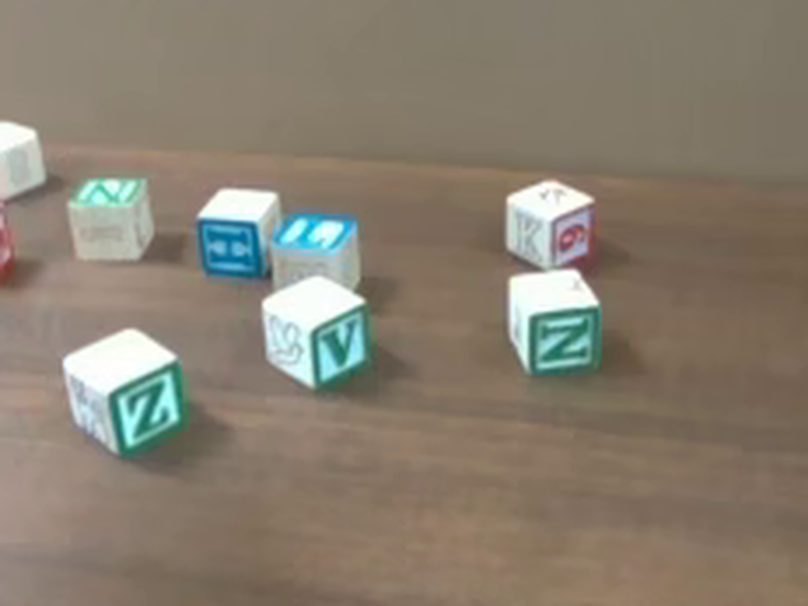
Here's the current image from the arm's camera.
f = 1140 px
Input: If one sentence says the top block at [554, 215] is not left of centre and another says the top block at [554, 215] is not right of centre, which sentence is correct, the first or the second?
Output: The first
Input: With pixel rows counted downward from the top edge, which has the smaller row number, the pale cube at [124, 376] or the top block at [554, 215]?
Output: The top block
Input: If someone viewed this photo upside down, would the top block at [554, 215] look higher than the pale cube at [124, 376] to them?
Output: No
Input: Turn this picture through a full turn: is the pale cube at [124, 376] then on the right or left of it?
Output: Left
